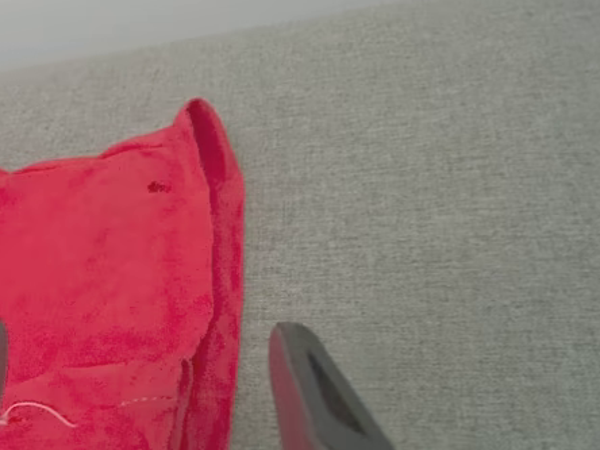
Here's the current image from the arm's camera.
[INFO] the surface at (193, 323) camera depth: 200 millimetres
[INFO] the surface at (357, 331) camera depth: 203 millimetres
[INFO] the surface at (488, 402) camera depth: 188 millimetres
[INFO] the surface at (483, 264) camera depth: 216 millimetres
[INFO] the surface at (506, 356) camera depth: 196 millimetres
[INFO] the surface at (153, 258) camera depth: 221 millimetres
[INFO] measured distance the surface at (193, 323) to the surface at (357, 331): 48 millimetres
